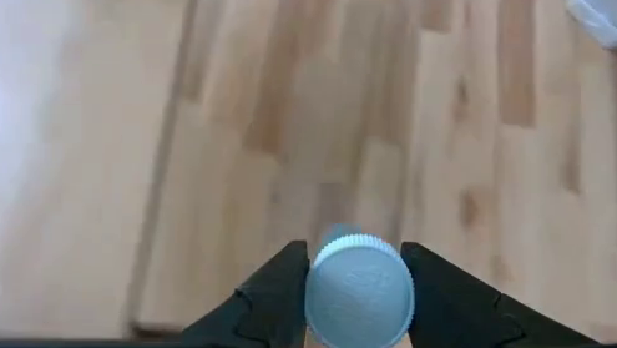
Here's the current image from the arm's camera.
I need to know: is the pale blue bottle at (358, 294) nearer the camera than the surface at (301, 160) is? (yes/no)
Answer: yes
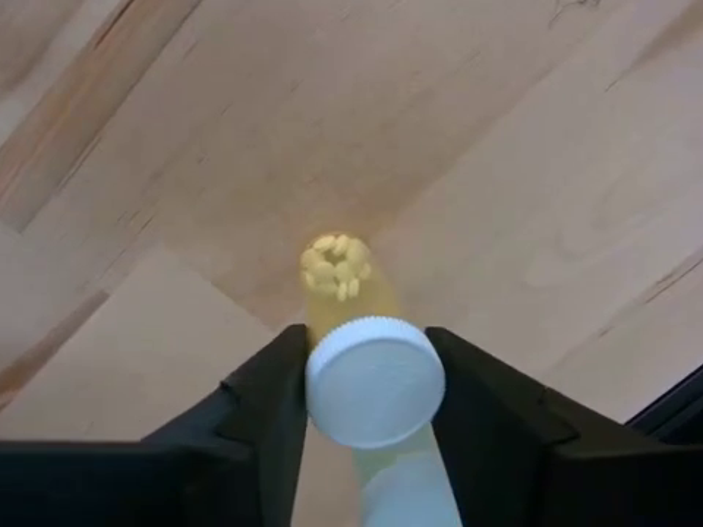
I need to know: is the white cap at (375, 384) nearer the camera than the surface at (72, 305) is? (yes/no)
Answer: yes
